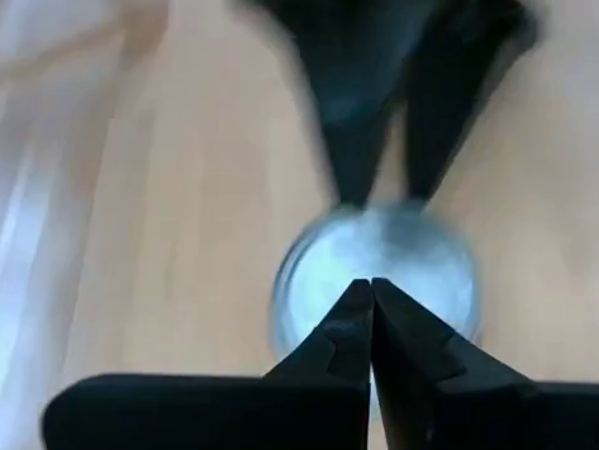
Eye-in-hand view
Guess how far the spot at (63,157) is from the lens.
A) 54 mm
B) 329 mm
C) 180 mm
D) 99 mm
B
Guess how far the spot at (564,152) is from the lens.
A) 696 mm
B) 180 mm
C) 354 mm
B
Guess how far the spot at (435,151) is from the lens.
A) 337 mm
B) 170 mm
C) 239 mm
B
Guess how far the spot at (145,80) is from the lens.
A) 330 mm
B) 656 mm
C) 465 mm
A
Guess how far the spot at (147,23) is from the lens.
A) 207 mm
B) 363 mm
B
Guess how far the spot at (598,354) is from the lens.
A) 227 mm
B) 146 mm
B
